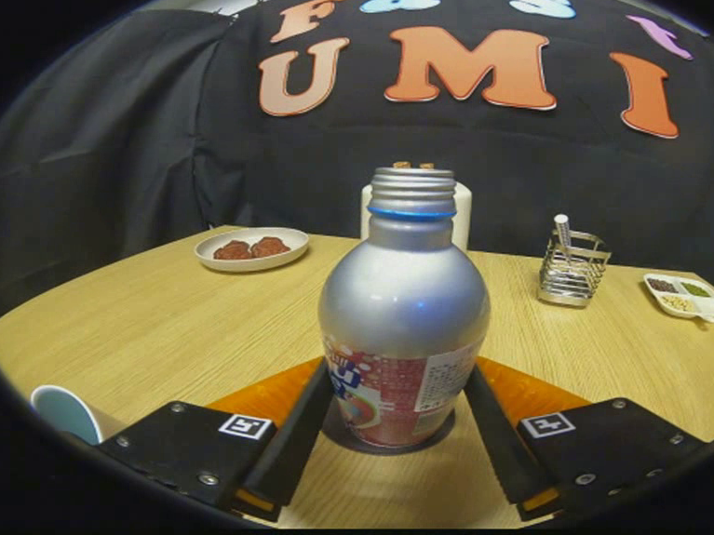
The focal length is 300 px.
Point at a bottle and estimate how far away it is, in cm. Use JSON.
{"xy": [405, 299], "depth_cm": 9.9}
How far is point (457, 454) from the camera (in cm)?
14.5
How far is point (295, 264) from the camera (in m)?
0.48
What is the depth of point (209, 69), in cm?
72.1
